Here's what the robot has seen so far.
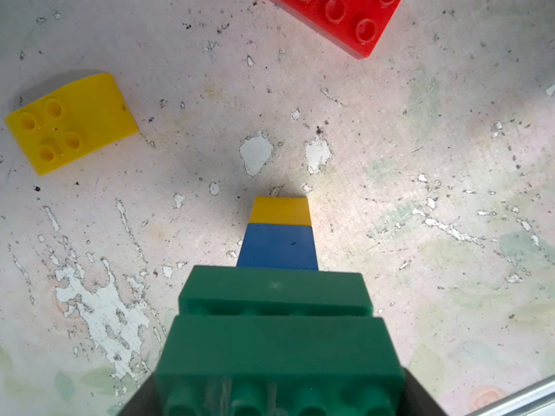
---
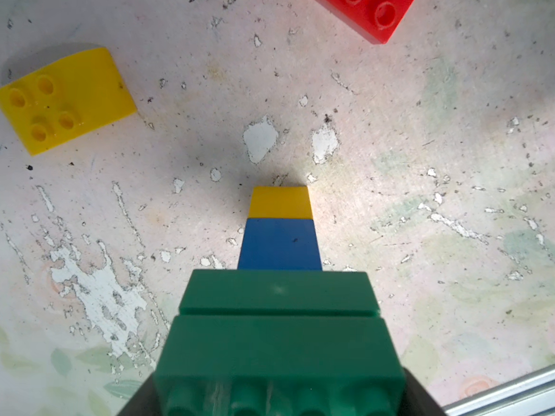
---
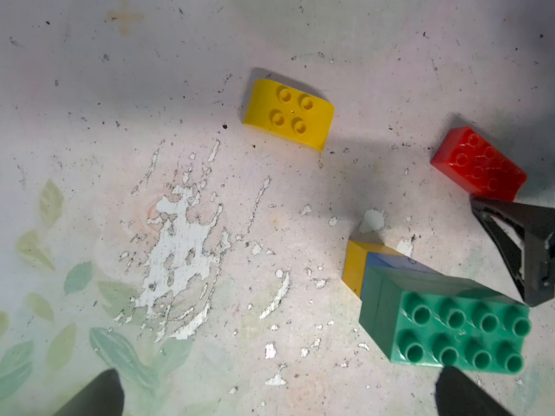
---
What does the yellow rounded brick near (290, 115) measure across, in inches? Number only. 1.3
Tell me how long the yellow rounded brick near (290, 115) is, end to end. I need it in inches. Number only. 2.4
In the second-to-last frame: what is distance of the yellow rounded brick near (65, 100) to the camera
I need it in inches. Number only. 5.9
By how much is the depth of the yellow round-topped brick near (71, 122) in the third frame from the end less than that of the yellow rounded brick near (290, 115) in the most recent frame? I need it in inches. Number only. 2.4
